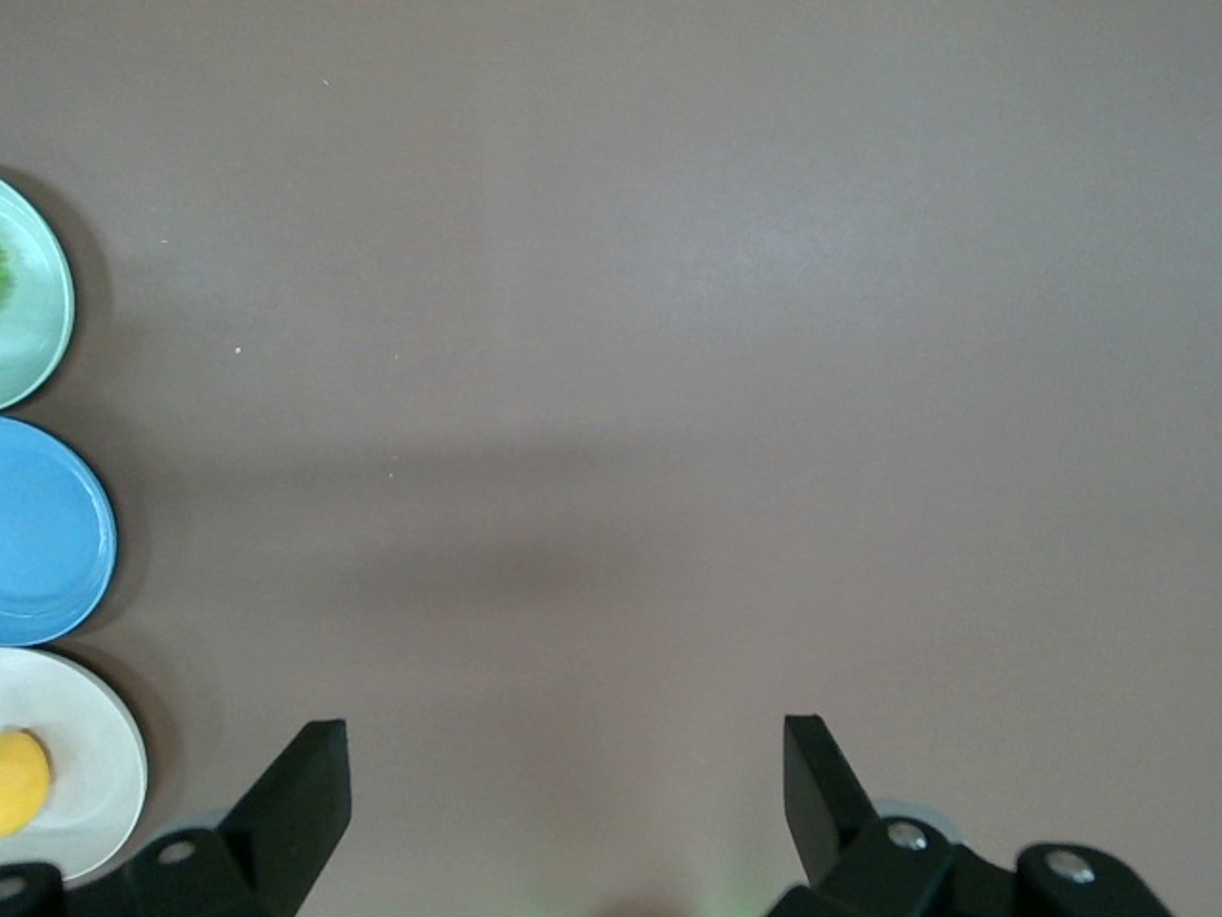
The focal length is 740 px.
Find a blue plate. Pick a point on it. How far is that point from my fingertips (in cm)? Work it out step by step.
Where the fingertips would meet: at (567, 730), depth ≈ 16.4 cm
Blue plate: at (58, 520), depth ≈ 61.4 cm
Ahead = object depth − fingertip depth = 61.4 − 16.4 = 45.0 cm
Right of the fingertips ≈ -45.7 cm
Down from the fingertips ≈ -1.0 cm
Straight-line distance = √(ahead² + right² + down²) = √(45.0² + (-45.7)² + (-1.0)²) = 64.1 cm
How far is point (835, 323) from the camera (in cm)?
57.6
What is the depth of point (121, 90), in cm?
56.6
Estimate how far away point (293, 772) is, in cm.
12.6
